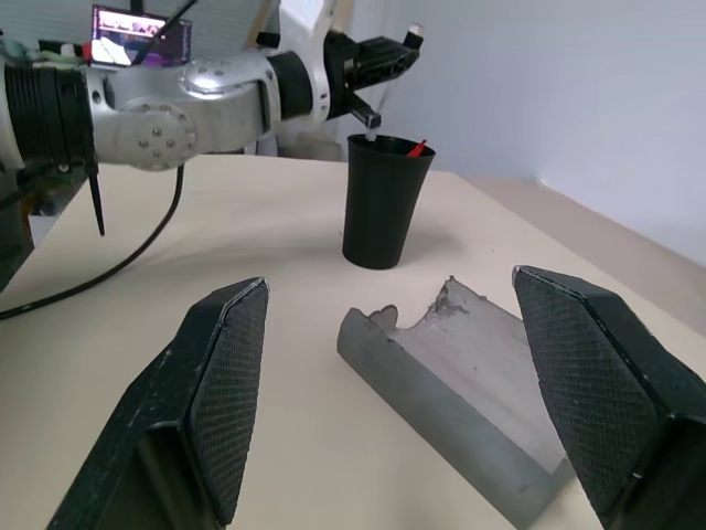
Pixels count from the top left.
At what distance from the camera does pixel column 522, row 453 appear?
20.7cm
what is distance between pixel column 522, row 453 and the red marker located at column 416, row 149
27.3cm
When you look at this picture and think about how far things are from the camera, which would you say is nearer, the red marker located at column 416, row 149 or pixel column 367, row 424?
pixel column 367, row 424
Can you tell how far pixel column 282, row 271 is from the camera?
38.5cm
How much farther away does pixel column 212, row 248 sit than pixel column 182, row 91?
12.3cm
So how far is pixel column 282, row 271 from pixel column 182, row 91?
16.7cm
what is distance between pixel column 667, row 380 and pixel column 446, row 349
26.2cm
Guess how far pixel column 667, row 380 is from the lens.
6.0cm
